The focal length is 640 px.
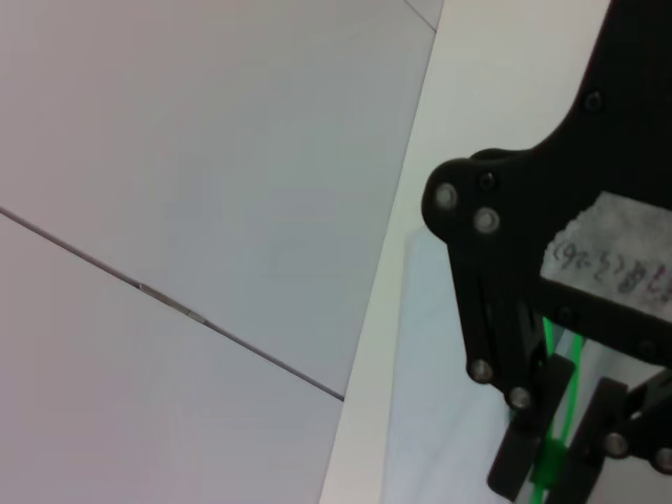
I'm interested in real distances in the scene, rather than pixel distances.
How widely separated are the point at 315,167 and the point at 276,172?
4.0 centimetres

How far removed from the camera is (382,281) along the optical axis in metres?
0.508

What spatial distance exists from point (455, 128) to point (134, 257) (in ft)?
0.980

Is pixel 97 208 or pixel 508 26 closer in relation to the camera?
pixel 97 208

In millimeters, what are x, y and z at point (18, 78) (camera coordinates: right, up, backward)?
(-171, 97, -355)

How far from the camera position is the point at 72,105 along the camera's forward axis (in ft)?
1.225

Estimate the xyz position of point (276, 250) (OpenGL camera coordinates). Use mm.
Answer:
(-37, 3, -453)

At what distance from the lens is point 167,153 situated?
1.343 feet

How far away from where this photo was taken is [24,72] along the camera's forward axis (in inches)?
14.10

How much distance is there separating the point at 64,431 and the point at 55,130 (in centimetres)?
16.5

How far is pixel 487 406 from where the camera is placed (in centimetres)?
35.5

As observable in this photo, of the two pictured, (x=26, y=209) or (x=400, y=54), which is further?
(x=400, y=54)

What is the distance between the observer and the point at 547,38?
50.6 cm

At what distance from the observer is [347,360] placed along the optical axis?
477 millimetres

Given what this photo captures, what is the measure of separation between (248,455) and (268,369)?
5.6 centimetres

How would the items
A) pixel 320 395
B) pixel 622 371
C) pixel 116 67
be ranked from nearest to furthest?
pixel 622 371
pixel 116 67
pixel 320 395

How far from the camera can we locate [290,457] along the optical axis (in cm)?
42.6
